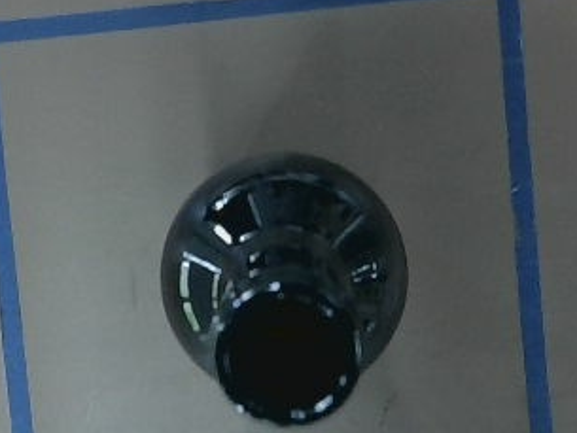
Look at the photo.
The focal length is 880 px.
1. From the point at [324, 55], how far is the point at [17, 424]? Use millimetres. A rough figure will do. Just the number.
223
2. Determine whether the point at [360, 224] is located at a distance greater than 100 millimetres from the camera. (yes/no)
Yes
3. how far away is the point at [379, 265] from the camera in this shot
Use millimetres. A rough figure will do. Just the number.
242
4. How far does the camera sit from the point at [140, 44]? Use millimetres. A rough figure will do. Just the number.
397
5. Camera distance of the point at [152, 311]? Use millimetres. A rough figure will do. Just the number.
403
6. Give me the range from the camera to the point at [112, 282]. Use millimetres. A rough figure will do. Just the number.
402
